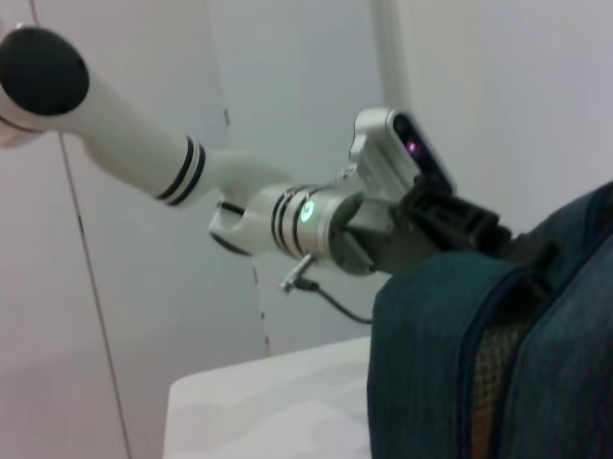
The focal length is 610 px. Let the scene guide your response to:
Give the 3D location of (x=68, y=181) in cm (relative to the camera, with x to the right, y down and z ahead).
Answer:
(-60.0, -12.2, 156.8)

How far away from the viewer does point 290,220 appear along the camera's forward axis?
0.450 meters

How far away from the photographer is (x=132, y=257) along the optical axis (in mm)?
1617

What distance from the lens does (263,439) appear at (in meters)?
0.570

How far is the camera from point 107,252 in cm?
160.9

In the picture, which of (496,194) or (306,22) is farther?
(306,22)

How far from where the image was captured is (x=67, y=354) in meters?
1.647

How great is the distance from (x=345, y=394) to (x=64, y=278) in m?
1.173

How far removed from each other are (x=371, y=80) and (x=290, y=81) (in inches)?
7.32

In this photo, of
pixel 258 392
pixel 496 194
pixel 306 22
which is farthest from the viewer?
pixel 306 22

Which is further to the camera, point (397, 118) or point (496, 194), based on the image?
point (496, 194)

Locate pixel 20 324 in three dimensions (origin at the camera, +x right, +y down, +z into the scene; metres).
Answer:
(-0.745, 0.248, 1.621)

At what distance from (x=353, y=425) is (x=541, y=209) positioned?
1.559 feet

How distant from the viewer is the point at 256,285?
5.399 feet

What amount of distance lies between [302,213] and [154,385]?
1385mm

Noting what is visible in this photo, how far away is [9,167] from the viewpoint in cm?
154.8

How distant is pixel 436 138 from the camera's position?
3.980ft
